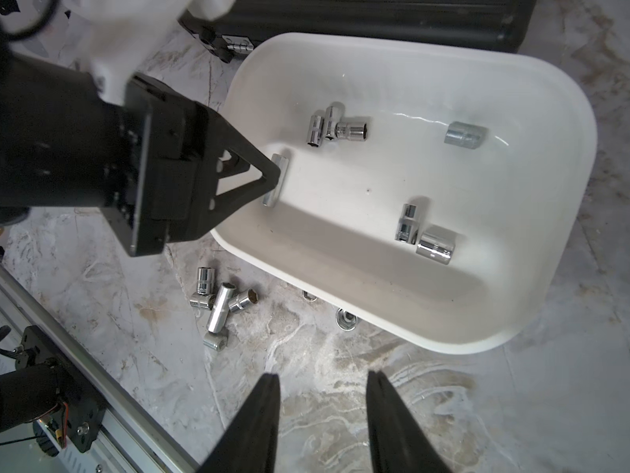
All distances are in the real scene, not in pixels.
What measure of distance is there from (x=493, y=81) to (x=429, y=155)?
0.209 ft

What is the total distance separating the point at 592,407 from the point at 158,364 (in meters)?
0.405

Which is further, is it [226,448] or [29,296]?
[29,296]

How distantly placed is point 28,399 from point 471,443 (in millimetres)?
506

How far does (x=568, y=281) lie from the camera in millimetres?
180

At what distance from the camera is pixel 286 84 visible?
0.241 m

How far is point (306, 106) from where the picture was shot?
260 mm

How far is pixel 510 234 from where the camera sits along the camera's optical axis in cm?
19.0

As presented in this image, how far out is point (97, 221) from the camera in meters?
0.384

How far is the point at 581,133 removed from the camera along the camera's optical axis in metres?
0.132

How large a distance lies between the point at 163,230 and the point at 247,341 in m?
0.187

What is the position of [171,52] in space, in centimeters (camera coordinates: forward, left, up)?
(34.5, 18.3, 22.0)

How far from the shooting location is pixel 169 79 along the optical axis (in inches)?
13.50

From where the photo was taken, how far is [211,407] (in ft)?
0.958

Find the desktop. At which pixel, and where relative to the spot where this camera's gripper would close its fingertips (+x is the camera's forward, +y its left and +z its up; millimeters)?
(565, 389), offset (83, -169, -49)

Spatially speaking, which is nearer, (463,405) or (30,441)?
(463,405)

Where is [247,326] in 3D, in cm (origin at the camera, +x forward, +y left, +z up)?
(28.0, 7.0, -8.8)

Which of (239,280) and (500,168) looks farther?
(239,280)
